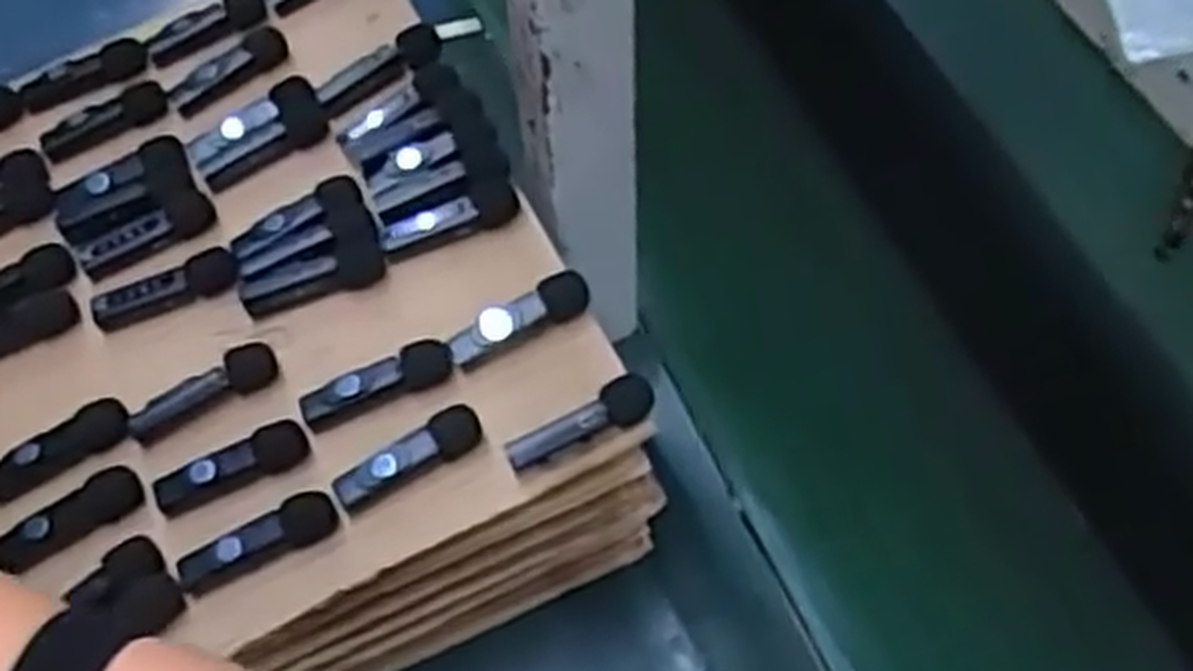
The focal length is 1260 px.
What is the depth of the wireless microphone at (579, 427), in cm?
51.2
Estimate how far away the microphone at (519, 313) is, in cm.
53.9
